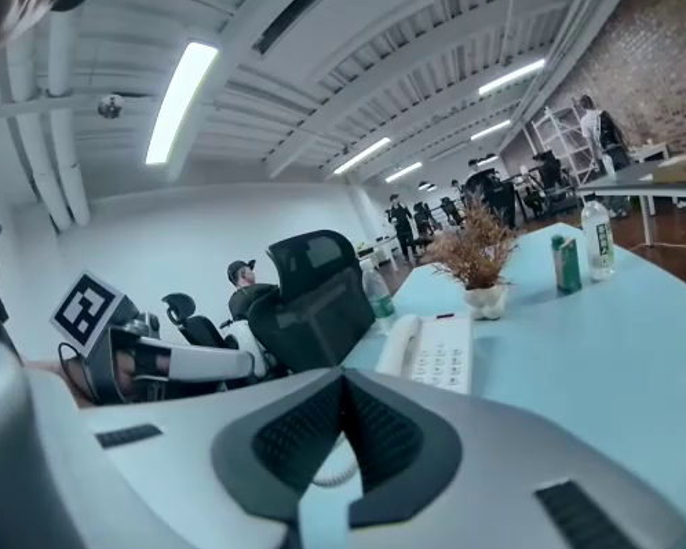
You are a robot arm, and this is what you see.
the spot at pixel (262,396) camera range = 8.1 cm.
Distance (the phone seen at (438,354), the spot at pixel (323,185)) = 438.1 cm.
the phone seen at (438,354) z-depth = 34.0 cm.
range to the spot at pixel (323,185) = 416.9 cm.
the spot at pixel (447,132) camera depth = 355.0 cm.
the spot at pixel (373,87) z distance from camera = 192.9 cm.
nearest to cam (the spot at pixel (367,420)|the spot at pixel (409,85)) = The spot at pixel (367,420).
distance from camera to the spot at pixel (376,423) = 8.3 cm.
